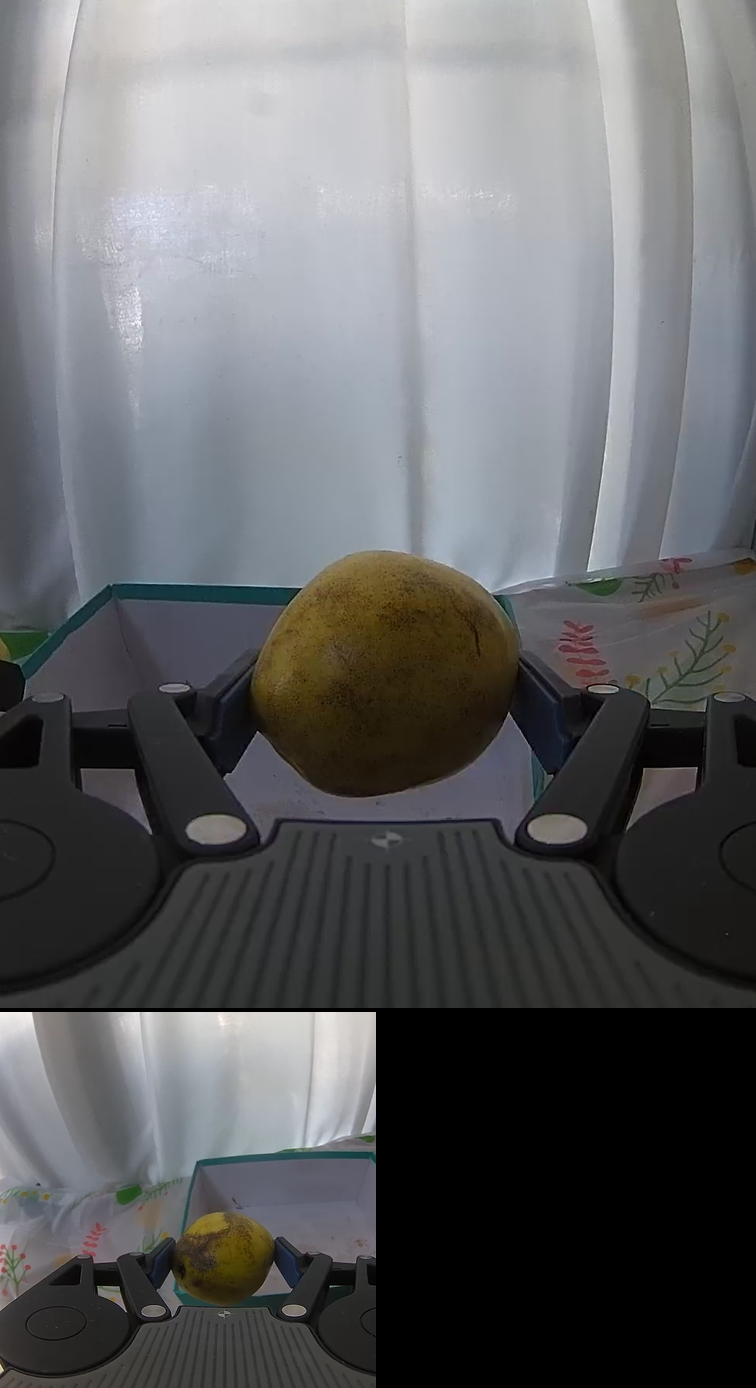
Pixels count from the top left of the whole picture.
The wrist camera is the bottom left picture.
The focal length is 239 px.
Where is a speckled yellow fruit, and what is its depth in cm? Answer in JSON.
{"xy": [223, 1260], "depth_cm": 11.2}
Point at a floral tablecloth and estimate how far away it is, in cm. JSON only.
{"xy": [47, 1229], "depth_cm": 36.5}
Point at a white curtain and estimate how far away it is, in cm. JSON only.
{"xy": [191, 1079], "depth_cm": 36.1}
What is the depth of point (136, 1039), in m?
0.295
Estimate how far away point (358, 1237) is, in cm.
33.6
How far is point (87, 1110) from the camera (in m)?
0.338
